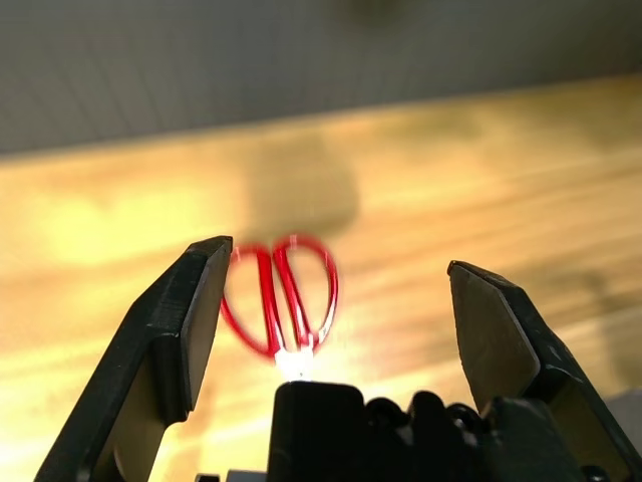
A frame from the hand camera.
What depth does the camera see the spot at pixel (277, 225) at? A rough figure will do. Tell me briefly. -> Around 0.31m.
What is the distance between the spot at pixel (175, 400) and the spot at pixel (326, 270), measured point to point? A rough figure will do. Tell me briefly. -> Around 0.22m.
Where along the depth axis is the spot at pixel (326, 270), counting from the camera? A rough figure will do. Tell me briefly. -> Roughly 0.30m from the viewpoint.
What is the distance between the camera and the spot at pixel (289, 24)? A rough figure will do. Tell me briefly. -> It's roughly 0.27m from the lens.
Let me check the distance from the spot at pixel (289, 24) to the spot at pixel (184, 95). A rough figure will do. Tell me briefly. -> Around 0.10m, point to point.
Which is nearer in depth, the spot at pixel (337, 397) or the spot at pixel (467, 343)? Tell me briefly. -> Going with the spot at pixel (337, 397).
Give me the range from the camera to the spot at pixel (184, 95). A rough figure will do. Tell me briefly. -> It's about 0.30m away.
